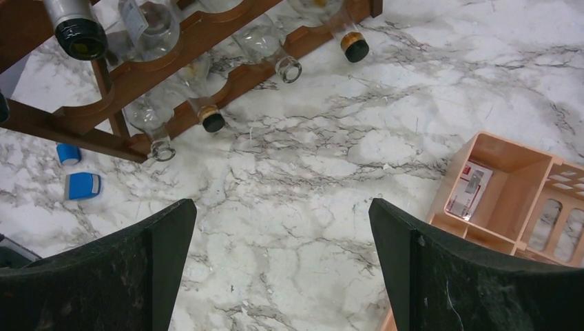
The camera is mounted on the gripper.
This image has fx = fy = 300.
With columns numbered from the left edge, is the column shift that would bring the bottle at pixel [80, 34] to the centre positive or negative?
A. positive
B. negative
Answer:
A
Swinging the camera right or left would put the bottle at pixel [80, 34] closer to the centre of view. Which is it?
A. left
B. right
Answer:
A
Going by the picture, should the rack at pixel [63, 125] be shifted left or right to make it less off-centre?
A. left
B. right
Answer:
B
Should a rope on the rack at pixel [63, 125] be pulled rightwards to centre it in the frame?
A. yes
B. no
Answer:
A
